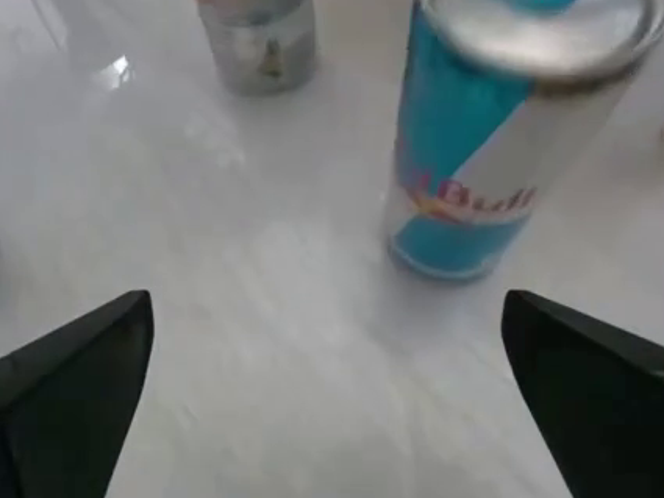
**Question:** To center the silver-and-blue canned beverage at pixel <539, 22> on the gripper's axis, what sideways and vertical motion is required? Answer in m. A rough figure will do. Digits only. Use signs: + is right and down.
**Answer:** +0.04, -0.06

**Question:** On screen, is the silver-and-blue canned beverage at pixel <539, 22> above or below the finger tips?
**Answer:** above

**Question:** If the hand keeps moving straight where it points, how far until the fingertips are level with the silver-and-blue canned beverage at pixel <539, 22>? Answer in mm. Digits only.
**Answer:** 21

